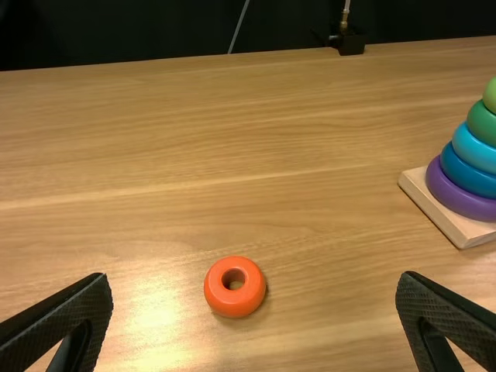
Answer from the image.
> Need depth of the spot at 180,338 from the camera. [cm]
From the lens, the spot at 180,338 is about 20.1cm away.
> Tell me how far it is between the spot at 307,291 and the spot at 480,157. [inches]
A string stretched from the spot at 307,291 to the spot at 480,157 would measure 6.4in.
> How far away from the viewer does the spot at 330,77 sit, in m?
From where the picture was taken, the spot at 330,77 is about 0.487m away.
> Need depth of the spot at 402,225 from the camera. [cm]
The depth of the spot at 402,225 is 26.6cm.
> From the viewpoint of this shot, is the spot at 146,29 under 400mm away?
no
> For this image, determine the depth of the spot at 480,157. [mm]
From the lens, the spot at 480,157 is about 221mm away.
